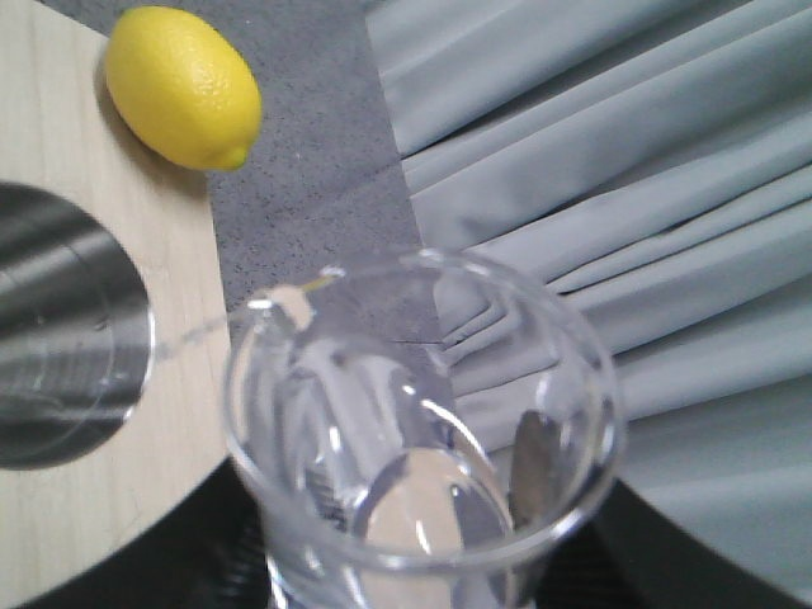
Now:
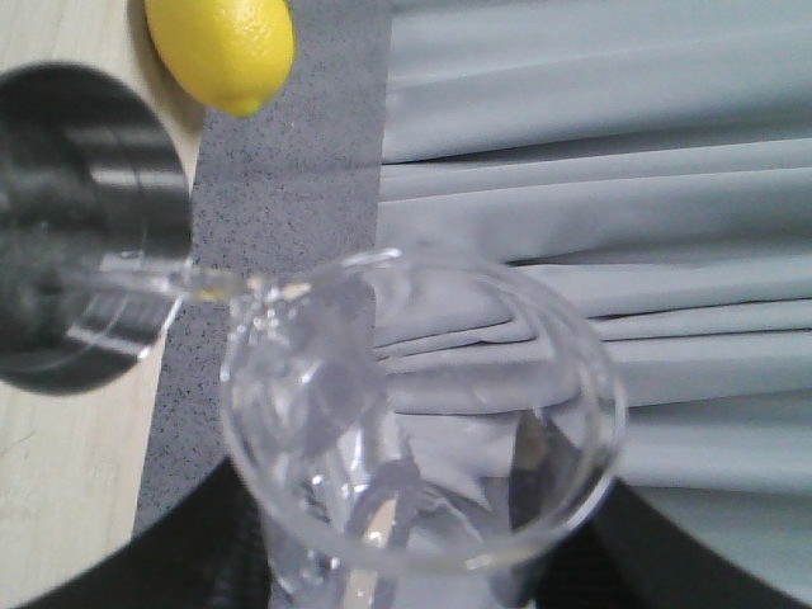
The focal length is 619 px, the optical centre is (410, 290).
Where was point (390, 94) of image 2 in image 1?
[386, 90]
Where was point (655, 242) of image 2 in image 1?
[698, 135]
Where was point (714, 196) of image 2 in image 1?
[743, 65]
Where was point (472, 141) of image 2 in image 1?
[479, 104]
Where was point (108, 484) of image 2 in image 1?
hidden
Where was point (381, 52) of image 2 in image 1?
[364, 54]
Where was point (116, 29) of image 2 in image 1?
[95, 132]
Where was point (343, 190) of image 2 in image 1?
[369, 198]
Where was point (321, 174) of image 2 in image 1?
[342, 190]
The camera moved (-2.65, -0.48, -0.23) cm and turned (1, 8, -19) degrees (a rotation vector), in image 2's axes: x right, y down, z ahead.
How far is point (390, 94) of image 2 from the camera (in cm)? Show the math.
Same point in image 1: (386, 90)
Lens distortion: small
Corrected for the turn = (386, 90) rotated by (-1, -8, 19) degrees = (366, 89)
Disparity in x = 366 - 390 = -24 px
Pixels from centre = 366 - 410 = -44 px
Depth = (focal length * move right - pixels from centre * move ahead) / disparity = (619 * (-2.65) - (-44) * (-0.23)) / (-24) = (-1640.35 - 10.12) / (-24) = -1650.47 / (-24) = 68.8 cm
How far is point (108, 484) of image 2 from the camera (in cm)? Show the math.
Same point in image 1: hidden, so can't triangulate
Depth by eye ~ 28.2 cm
